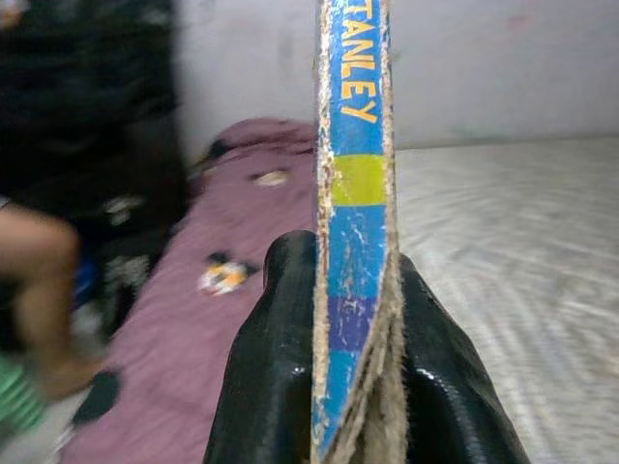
**What's the camera's distance to the thin worn book near x=354, y=192, in centimeters? Round it.**
About 6 centimeters from the camera.

**Please tell me the depth of pixel x=300, y=374 as seen from the camera. (in centimeters) Round it.**
About 6 centimeters from the camera.

**What depth would a depth sensor at the camera report for pixel x=380, y=39, in centimeters? Round it.**
Pixel x=380, y=39 sits about 8 centimeters away.

